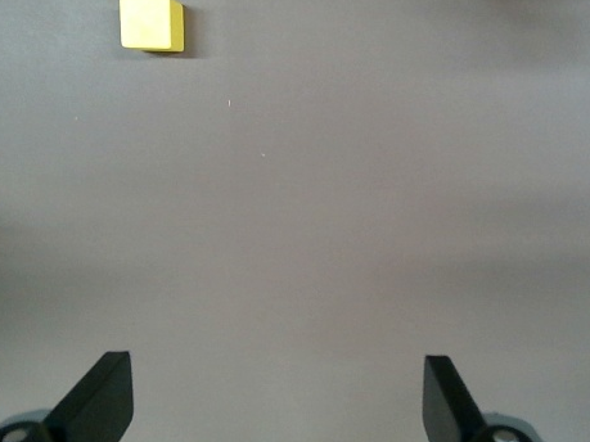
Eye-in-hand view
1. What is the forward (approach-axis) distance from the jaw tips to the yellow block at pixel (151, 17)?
Only counting the approach direction, the yellow block at pixel (151, 17) is forward of the fingertip plane by 34.6 cm.
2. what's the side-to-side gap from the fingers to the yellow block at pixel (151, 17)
The TCP must translate sideways to align with the yellow block at pixel (151, 17), by 14.7 cm left.
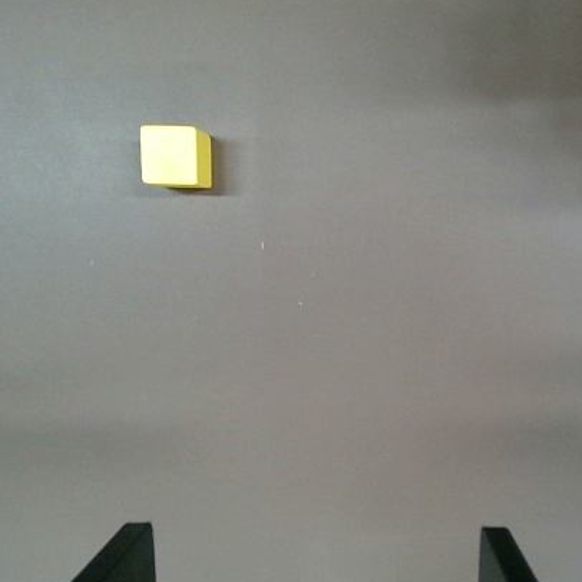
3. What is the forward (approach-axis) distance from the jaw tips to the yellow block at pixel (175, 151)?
Only counting the approach direction, the yellow block at pixel (175, 151) is forward of the fingertip plane by 34.6 cm.
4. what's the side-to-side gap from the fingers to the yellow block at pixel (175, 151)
The TCP must translate sideways to align with the yellow block at pixel (175, 151), by 14.7 cm left.
